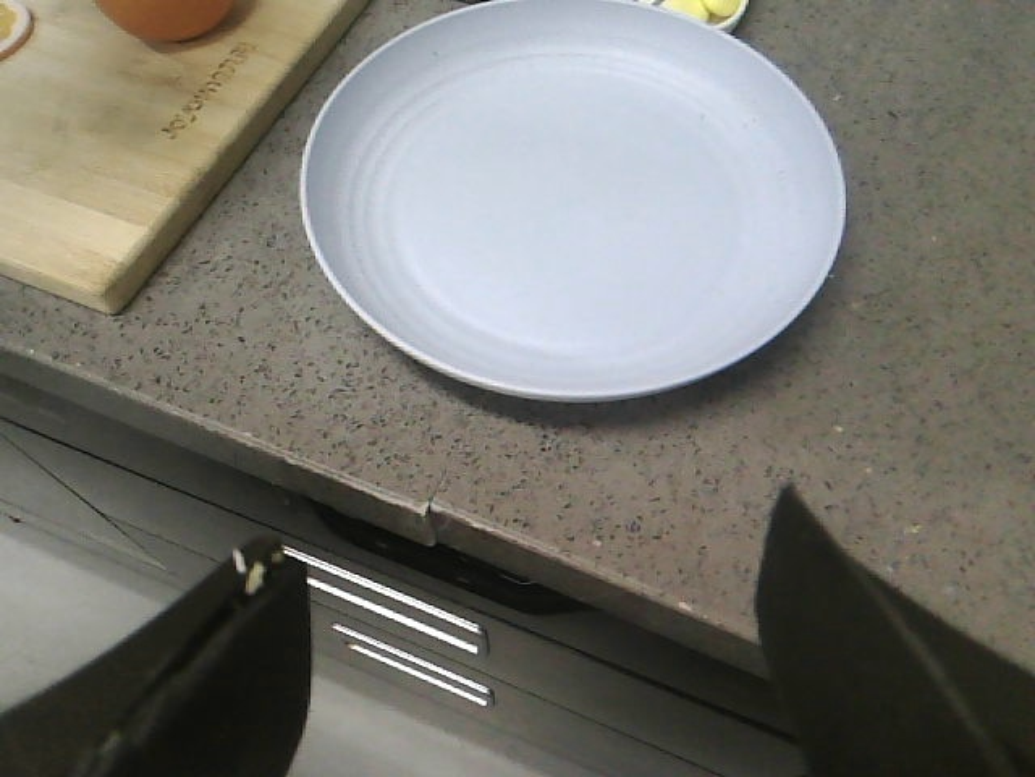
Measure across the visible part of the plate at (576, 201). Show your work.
Physical span ≈ 22.2 cm
Edges: (303, 200), (844, 200)
Apparent span = 844 − 303 = 541 px
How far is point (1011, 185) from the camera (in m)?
0.37
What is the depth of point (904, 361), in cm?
32.4
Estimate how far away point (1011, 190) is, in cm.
37.2
